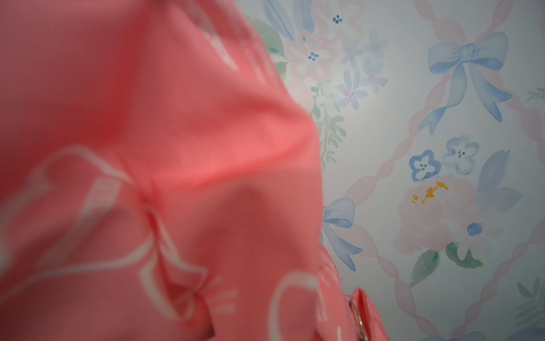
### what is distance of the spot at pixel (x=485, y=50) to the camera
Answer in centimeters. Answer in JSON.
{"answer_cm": 36.0}

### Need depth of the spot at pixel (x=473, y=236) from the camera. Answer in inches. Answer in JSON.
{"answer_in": 15.8}

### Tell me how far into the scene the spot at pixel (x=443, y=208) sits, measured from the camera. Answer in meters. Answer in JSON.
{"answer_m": 0.396}

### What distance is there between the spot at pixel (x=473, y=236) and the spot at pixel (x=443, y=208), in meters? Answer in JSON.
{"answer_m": 0.089}

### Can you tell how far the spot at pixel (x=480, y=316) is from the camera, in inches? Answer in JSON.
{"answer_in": 16.5}

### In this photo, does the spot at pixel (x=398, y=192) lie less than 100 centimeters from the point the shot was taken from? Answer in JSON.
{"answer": true}

